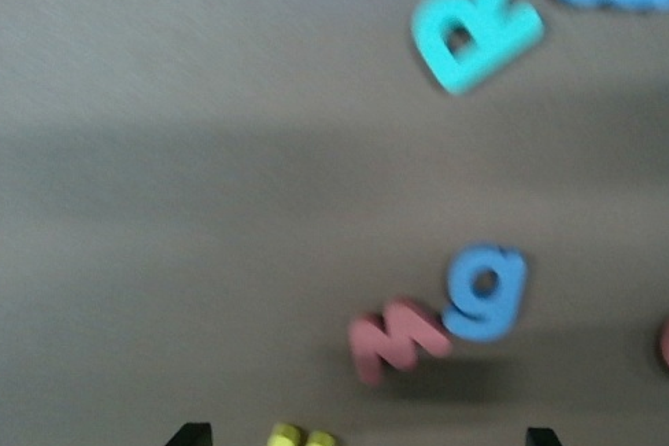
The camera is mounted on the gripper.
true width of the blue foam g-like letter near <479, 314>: 0.025 m
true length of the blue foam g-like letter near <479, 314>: 0.035 m
